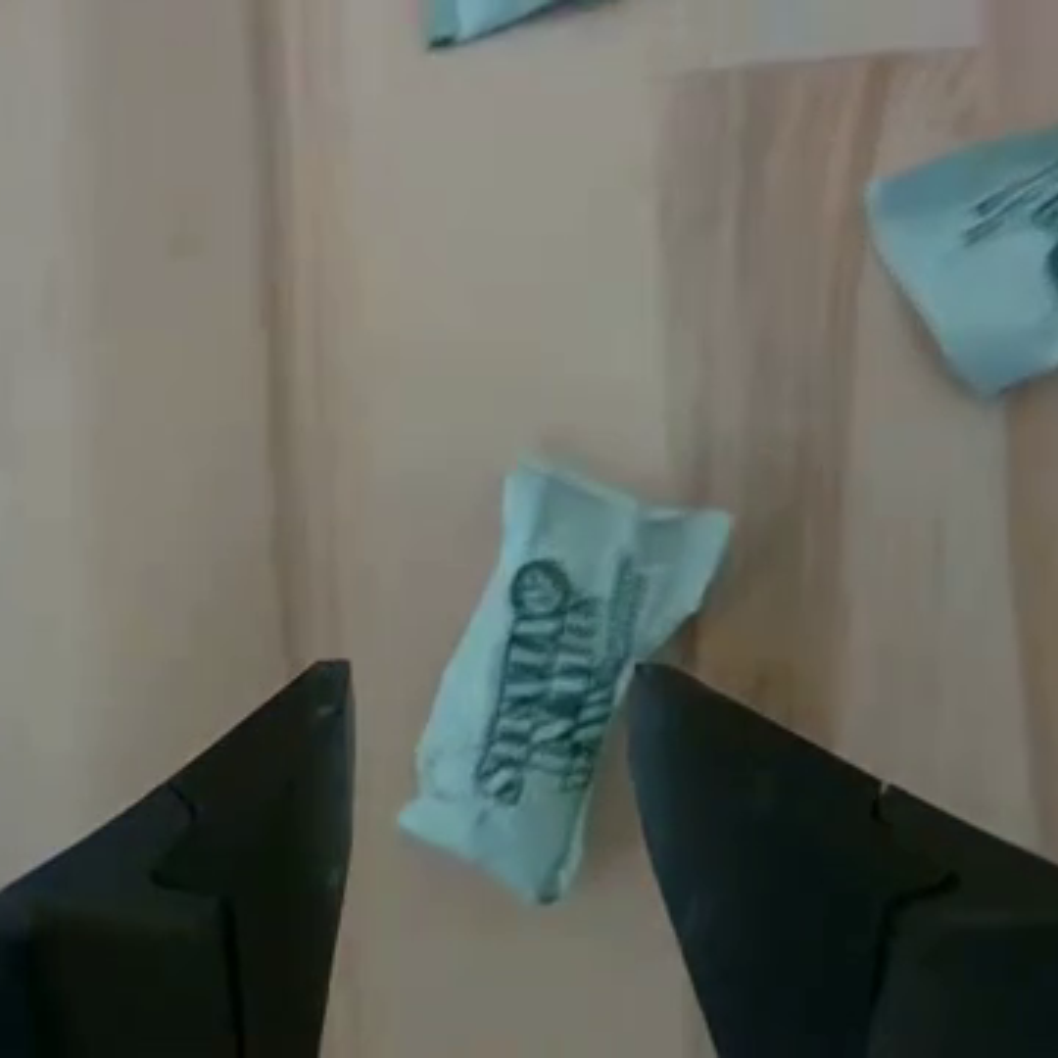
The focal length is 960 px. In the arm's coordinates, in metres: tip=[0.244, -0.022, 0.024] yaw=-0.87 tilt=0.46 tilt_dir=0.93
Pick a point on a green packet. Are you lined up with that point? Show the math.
Green packet: at (606, 556)
Spot straight below the gripper: (500, 692)
Error right in the image ≈ 0.015 m
Error up in the image ≈ 0.019 m
Image right, in the arm's axes = (cos(yaw), sin(yaw)) = (cos(-0.87), sin(-0.87)) = (0.645, -0.764)
Image up, in the arm's axes = (-sin(yaw), cos(yaw)) = (0.764, 0.645)
Move = error right × image right + error up × image up = 0.015 × (0.645, -0.764) + 0.019 × (0.764, 0.645) = (0.024, 0.001) m
Target = tip + move = (0.244, -0.022) + (0.024, 0.001) = (0.268, -0.021) m
Length of the move = √(0.024² + 0.001²) = 0.024 m
Lined up (within 0.02 m)? 0.024 ≥ 0.02, so no
